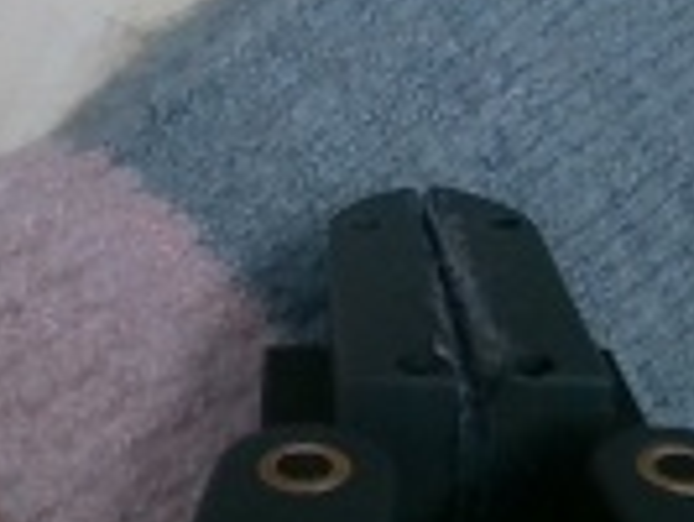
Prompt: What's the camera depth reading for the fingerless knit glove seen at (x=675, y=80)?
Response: 13.4 centimetres

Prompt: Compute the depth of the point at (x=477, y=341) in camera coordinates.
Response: 8.2 centimetres

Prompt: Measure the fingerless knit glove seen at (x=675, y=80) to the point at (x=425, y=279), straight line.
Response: 6.0 centimetres

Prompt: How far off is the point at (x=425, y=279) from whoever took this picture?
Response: 8.9 centimetres

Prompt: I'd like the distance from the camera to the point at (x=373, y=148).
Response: 12.6 centimetres

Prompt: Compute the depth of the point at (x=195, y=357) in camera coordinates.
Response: 11.6 centimetres

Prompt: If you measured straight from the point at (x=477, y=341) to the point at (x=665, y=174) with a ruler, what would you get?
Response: 5.8 centimetres

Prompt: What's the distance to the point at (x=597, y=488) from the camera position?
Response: 7.1 centimetres

